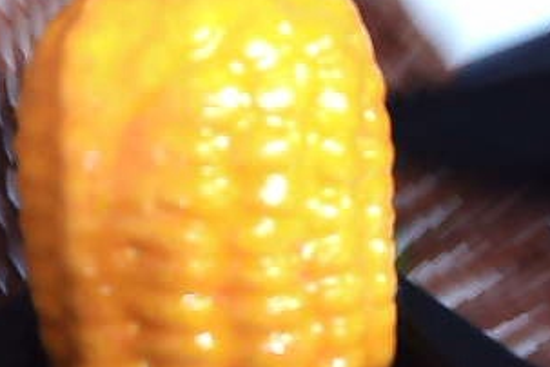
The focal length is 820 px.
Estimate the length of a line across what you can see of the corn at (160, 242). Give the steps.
Real size ≈ 5.6 cm
Edge pixels: (27, 244), (395, 239)
Apparent size = √((395 - 27)² + (244 - 239)²) = 368 px
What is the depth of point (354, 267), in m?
0.12
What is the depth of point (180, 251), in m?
0.11
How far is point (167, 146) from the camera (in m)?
0.11
